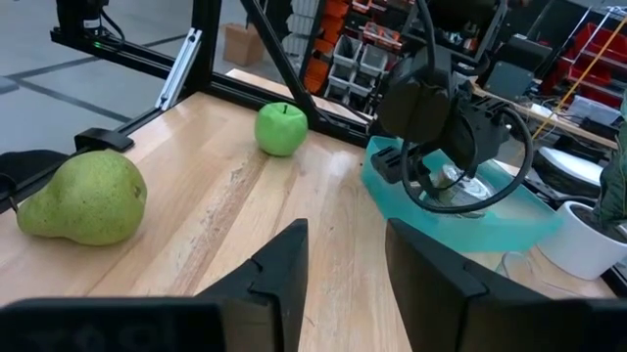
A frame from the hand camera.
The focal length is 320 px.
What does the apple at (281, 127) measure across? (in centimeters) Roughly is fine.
8 centimeters
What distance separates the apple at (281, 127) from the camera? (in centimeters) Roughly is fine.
45 centimeters
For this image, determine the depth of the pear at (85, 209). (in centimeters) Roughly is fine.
24 centimeters
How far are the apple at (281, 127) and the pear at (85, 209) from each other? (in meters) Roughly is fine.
0.26 meters
